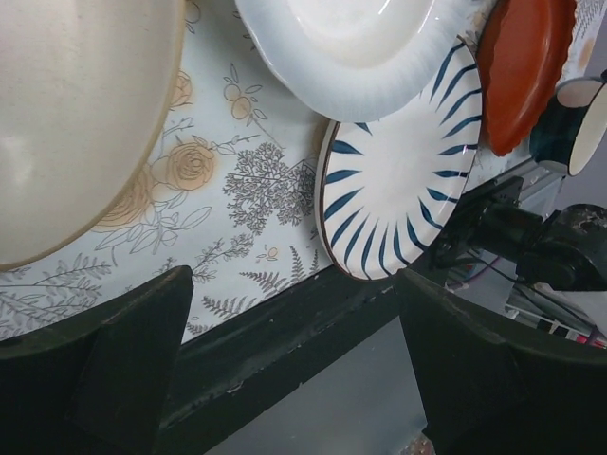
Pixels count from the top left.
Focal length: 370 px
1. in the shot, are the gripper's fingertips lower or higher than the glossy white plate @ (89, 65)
Lower.
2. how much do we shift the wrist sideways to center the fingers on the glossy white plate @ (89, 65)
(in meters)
0.074 m left.
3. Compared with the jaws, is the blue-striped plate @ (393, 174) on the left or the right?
Right.
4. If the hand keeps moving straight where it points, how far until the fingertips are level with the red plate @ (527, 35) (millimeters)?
About 309 mm.
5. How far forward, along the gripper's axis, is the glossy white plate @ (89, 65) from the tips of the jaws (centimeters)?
About 5.0 cm.
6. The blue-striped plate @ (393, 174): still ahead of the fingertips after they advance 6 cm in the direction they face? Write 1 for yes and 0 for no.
1
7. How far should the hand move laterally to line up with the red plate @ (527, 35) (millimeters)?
233 mm right.
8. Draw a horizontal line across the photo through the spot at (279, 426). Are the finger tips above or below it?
Above.
